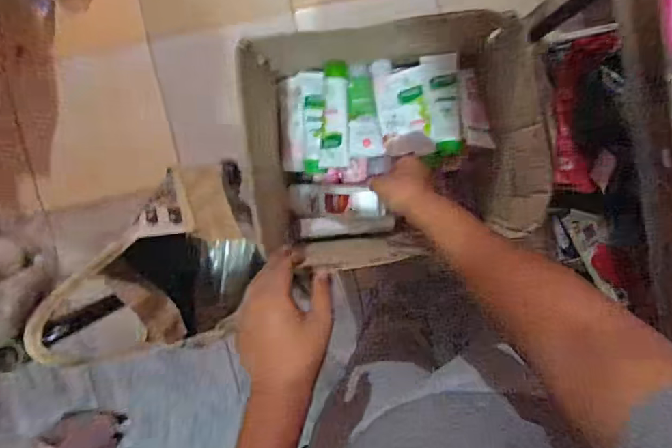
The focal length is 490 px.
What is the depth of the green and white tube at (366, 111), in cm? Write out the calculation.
Edges: (360, 65), (367, 158)
Physical size ~ 14.9 cm
Apparent size = sqrt((367 - 360)**2 + (158 - 65)**2) = 93 px
Distance = focal length * physical size / apparent size = 490 * 14.9 / 93 = 78.5 cm
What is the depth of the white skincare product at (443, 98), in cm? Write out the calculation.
Edges: (437, 54), (450, 155)
Physical size ~ 16.0 cm
Apparent size = sqrt((450 - 437)**2 + (155 - 54)**2) = 102 px
Distance = focal length * physical size / apparent size = 490 * 16.0 / 102 = 76.9 cm
